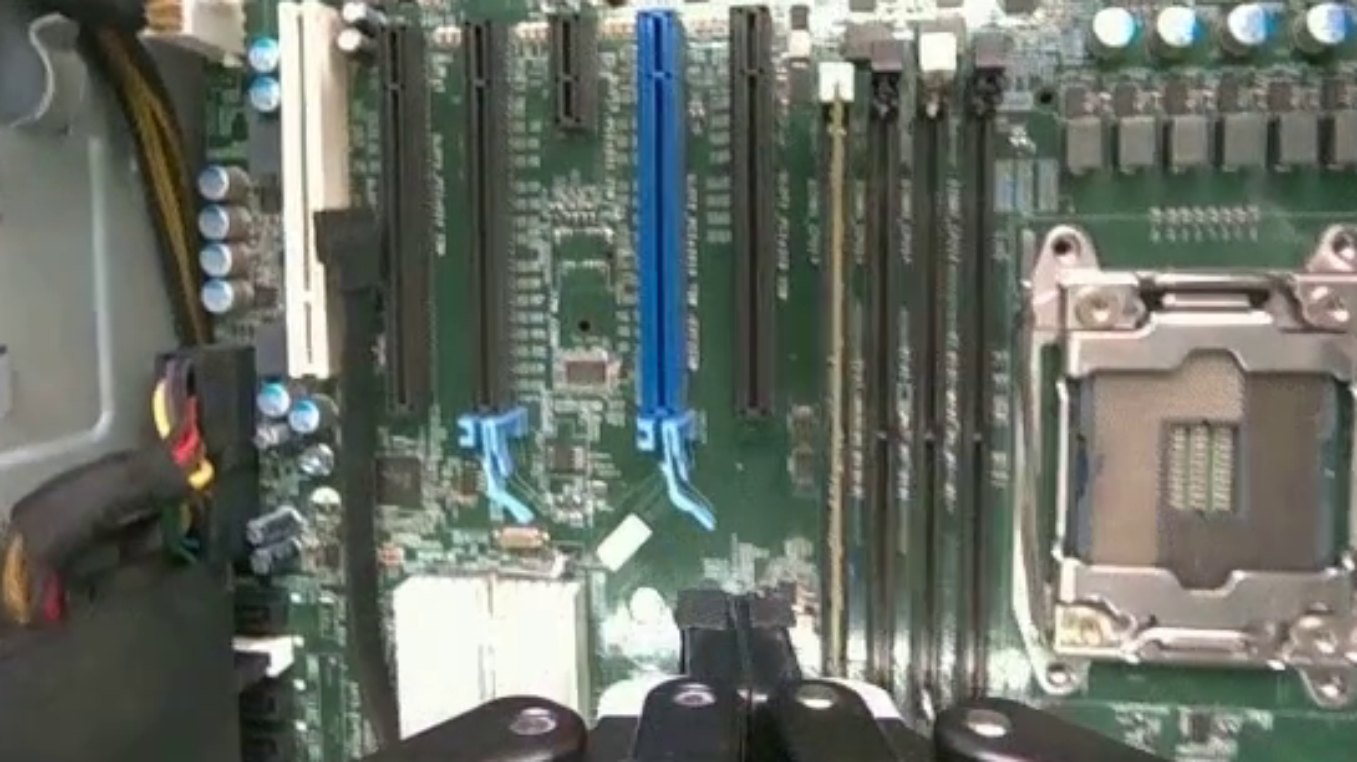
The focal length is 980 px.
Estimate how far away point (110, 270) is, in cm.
22.4
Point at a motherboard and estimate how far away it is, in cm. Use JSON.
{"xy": [601, 337], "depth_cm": 23.1}
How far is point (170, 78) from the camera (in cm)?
23.0
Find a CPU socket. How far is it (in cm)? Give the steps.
Location: (1201, 461)
Edge pixels: (1207, 272), (1207, 663)
Span in the image = 663 - 272 = 391 px
Actual span ≈ 8.4 cm
Distance from the camera = focal length × actual span / span in the image = 980 × 8.4 / 391 = 21.1 cm
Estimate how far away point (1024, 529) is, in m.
0.217
